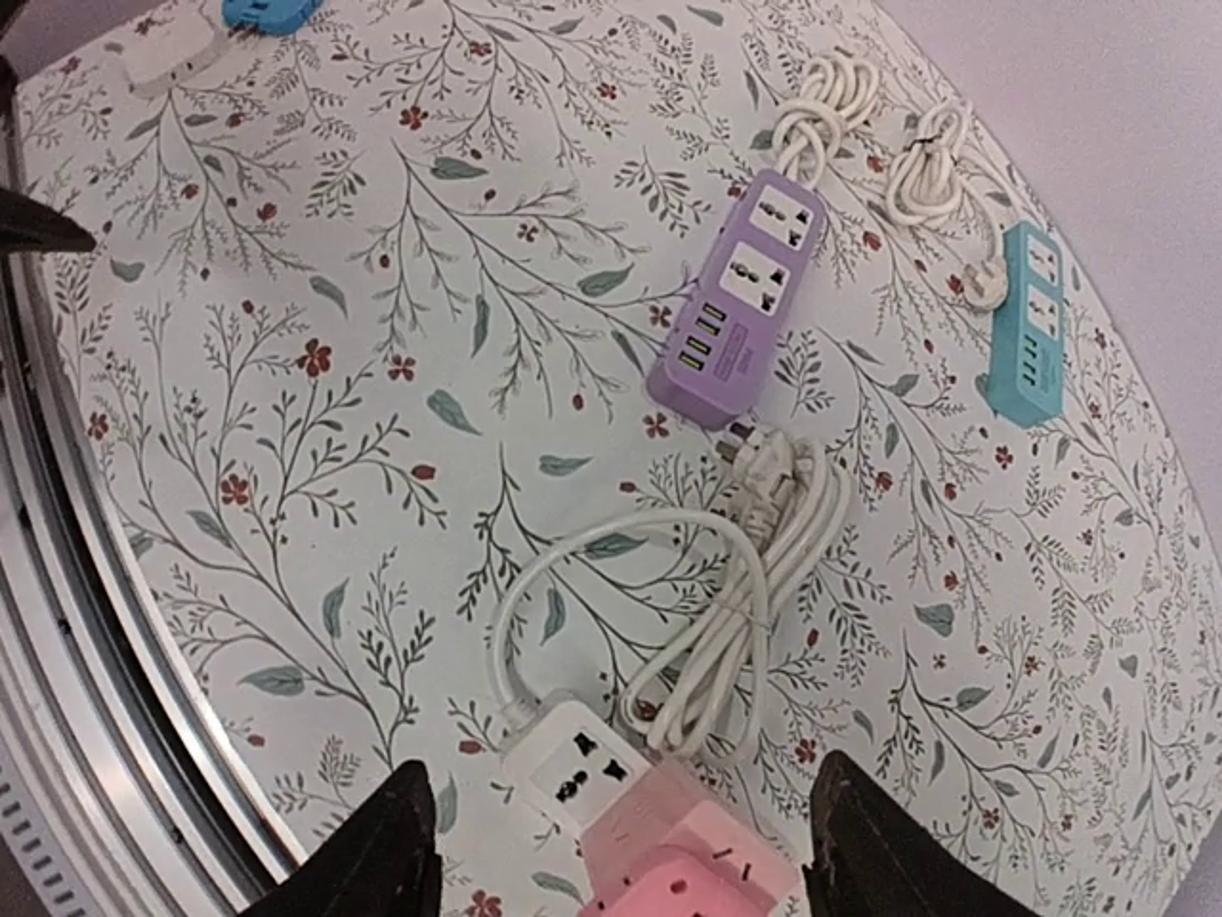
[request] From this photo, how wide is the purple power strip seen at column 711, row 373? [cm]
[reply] 4.9 cm
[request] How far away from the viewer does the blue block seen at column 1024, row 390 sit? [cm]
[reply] 36.7 cm
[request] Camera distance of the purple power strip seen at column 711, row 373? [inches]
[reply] 12.4 in
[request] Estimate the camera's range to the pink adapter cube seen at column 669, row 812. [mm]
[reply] 216 mm
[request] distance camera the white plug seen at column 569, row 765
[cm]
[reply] 26.0 cm
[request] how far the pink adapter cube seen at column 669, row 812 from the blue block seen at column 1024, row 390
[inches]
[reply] 13.3 in
